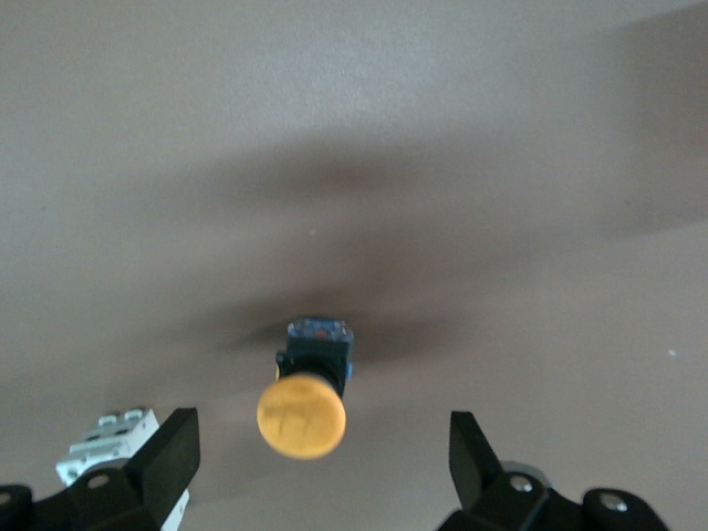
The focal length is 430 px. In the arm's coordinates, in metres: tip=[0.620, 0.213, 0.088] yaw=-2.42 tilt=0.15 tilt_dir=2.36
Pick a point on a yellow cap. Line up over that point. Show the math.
Yellow cap: pixel (301, 409)
Spot straight below the gripper: (331, 383)
Gap right in the image ≈ -0.013 m
Gap up in the image ≈ -0.007 m
Image right, in the arm's axes = (cos(yaw), sin(yaw)) = (cos(-2.42), sin(-2.42)) = (-0.751, -0.661)
Image up, in the arm's axes = (-sin(yaw), cos(yaw)) = (0.661, -0.751)
Move = gap right × image right + gap up × image up = -0.013 × (-0.751, -0.661) + (-0.007) × (0.661, -0.751) = (0.005, 0.014) m
New position = tip + move = (0.620, 0.213) + (0.005, 0.014) = (0.625, 0.227) m
Length of the move = √(0.005² + 0.014²) = 0.015 m
Lined up before the move (within 0.02 m)? 0.015 < 0.02, so yes
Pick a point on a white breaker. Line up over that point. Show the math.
White breaker: pixel (118, 434)
Spot straight below the gripper: (331, 383)
Gap right in the image ≈ -0.129 m
Gap up in the image ≈ -0.059 m
Image right, in the arm's axes = (cos(yaw), sin(yaw)) = (cos(-2.42), sin(-2.42)) = (-0.751, -0.661)
Image up, in the arm's axes = (-sin(yaw), cos(yaw)) = (0.661, -0.751)
Move = gap right × image right + gap up × image up = -0.129 × (-0.751, -0.661) + (-0.059) × (0.661, -0.751) = (0.058, 0.130) m
New position = tip + move = (0.620, 0.213) + (0.058, 0.130) = (0.678, 0.343) m
Length of the move = √(0.058² + 0.130²) = 0.142 m
Lined up before the move (within 0.02 m)? 0.142 ≥ 0.02, so no
